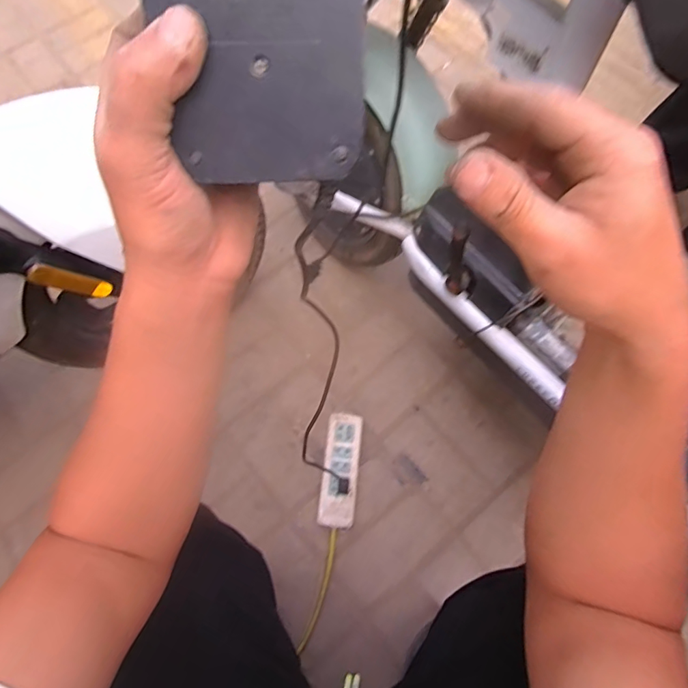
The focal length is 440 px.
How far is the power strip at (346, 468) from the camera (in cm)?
76.2
